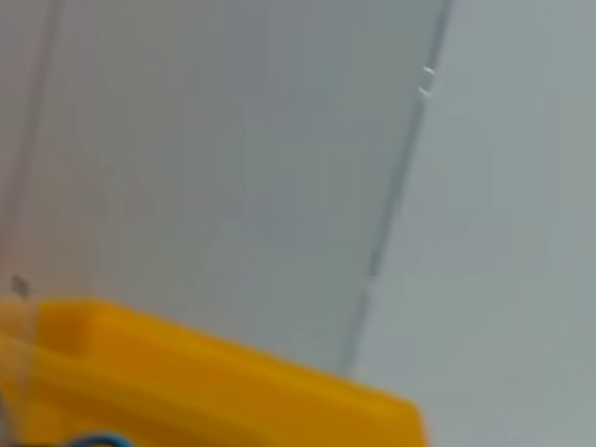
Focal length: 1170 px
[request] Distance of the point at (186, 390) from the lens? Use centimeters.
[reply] 56.9
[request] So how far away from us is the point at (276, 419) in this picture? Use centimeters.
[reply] 54.8
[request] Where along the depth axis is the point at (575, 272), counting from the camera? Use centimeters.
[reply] 82.5
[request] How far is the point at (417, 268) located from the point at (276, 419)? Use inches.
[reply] 13.6
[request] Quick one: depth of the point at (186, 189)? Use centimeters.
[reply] 64.8
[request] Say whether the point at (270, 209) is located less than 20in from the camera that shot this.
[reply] No.
